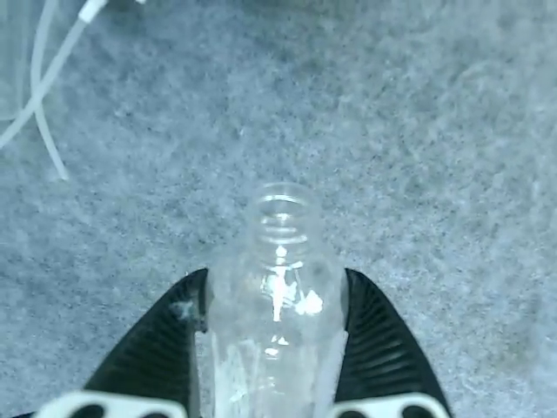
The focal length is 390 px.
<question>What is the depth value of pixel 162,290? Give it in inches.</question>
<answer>Its depth is about 7 in.</answer>
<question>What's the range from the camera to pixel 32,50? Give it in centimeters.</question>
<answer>Roughly 15 cm from the viewpoint.</answer>
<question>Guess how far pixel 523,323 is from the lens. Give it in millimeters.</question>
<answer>195 mm.</answer>
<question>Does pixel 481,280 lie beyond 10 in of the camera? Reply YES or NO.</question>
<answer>NO</answer>
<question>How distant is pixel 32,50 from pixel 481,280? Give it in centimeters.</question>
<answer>Roughly 21 cm.</answer>
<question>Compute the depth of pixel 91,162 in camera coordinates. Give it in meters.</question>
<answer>Roughly 0.17 m.</answer>
